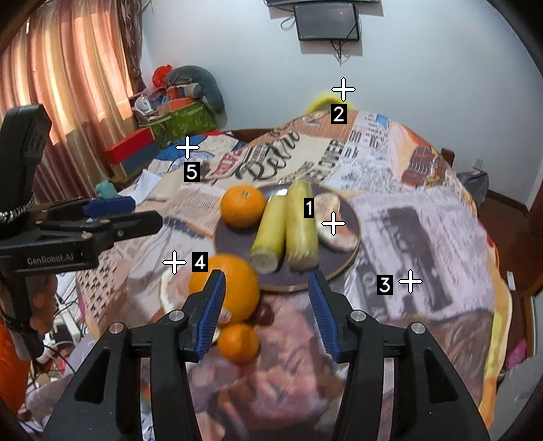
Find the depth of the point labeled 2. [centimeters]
113.7 cm
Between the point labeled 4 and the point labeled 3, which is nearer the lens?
the point labeled 3
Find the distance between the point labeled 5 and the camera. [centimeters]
100.6 cm
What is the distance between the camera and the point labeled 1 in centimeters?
25.6 cm
